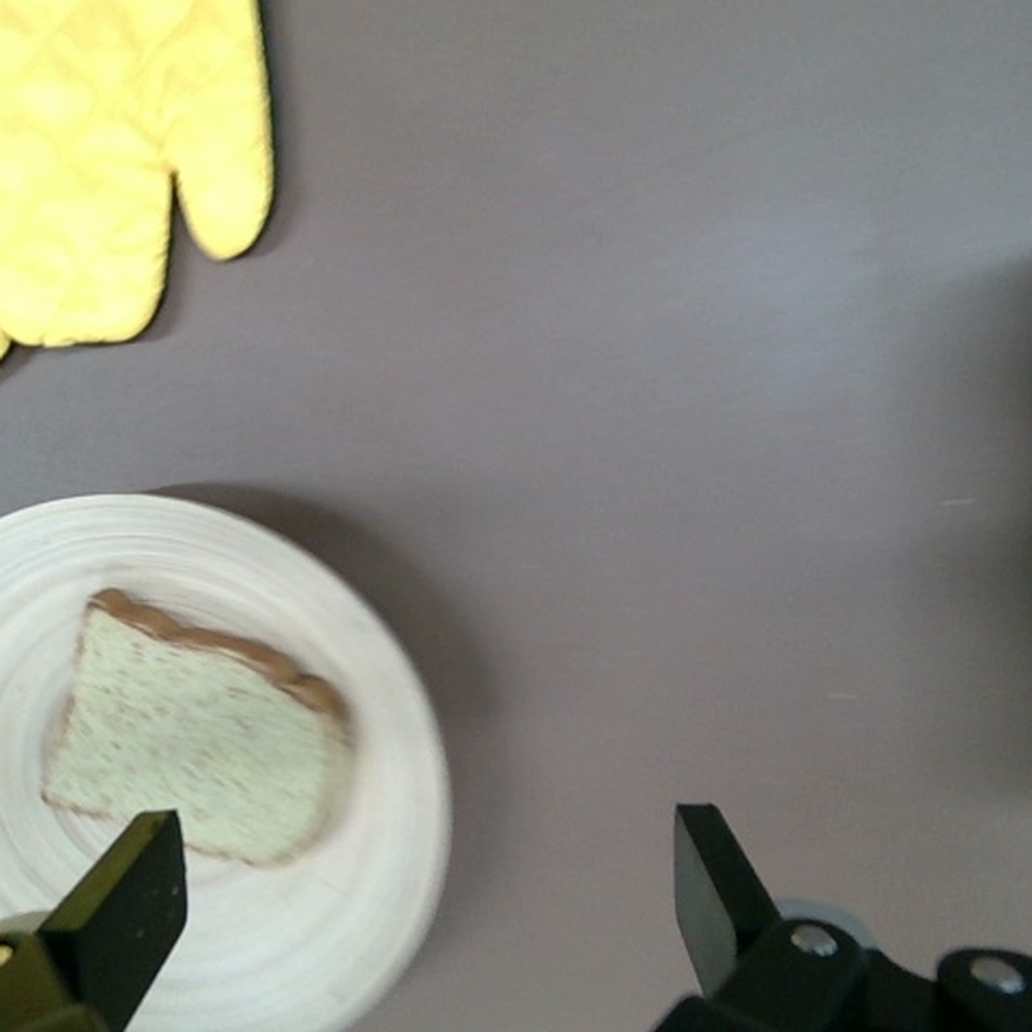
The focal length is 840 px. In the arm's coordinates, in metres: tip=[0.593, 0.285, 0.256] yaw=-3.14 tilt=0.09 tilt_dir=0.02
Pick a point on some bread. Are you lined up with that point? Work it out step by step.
Bread: pixel (201, 721)
Where the gripper would land: (505, 578)
Gap right in the picture: about -0.146 m
Gap up in the picture: about -0.063 m
Picture right, in the arm's axes = (cos(yaw), sin(yaw)) = (cos(-3.14), sin(-3.14)) = (-1.000, -0.002)
Picture up, in the arm's axes = (-sin(yaw), cos(yaw)) = (0.002, -1.000)
Move = gap right * picture right + gap up * picture up = -0.146 * (-1.000, -0.002) + (-0.063) * (0.002, -1.000) = (0.146, 0.063) m
New position = tip + move = (0.593, 0.285) + (0.146, 0.063) = (0.739, 0.348) m
Distance to move = sqrt(0.146^2 + 0.063^2) = 0.159 m
Lined up (within 0.02 m)? 0.159 >= 0.02, so no
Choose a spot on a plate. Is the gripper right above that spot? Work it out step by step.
Plate: pixel (295, 947)
Where the gripper would land: (505, 578)
Gap right in the picture: about -0.108 m
Gap up in the picture: about -0.188 m
Picture right, in the arm's axes = (cos(yaw), sin(yaw)) = (cos(-3.14), sin(-3.14)) = (-1.000, -0.002)
Picture up, in the arm's axes = (-sin(yaw), cos(yaw)) = (0.002, -1.000)
Move = gap right * picture right + gap up * picture up = -0.108 * (-1.000, -0.002) + (-0.188) * (0.002, -1.000) = (0.108, 0.188) m
New position = tip + move = (0.593, 0.285) + (0.108, 0.188) = (0.701, 0.473) m
Distance to move = sqrt(0.108^2 + 0.188^2) = 0.217 m
Lined up (within 0.02 m)? 0.217 >= 0.02, so no
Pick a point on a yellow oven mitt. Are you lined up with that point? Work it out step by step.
Yellow oven mitt: pixel (72, 102)
Where the gripper would land: (505, 578)
Gap right in the picture: about -0.197 m
Gap up in the picture: about 0.228 m
Picture right, in the arm's axes = (cos(yaw), sin(yaw)) = (cos(-3.14), sin(-3.14)) = (-1.000, -0.002)
Picture up, in the arm's axes = (-sin(yaw), cos(yaw)) = (0.002, -1.000)
Move = gap right * picture right + gap up * picture up = -0.197 * (-1.000, -0.002) + 0.228 * (0.002, -1.000) = (0.197, -0.228) m
New position = tip + move = (0.593, 0.285) + (0.197, -0.228) = (0.790, 0.057) m
Distance to move = sqrt(0.197^2 + (-0.228)^2) = 0.301 m
Lined up (within 0.02 m)? 0.301 >= 0.02, so no
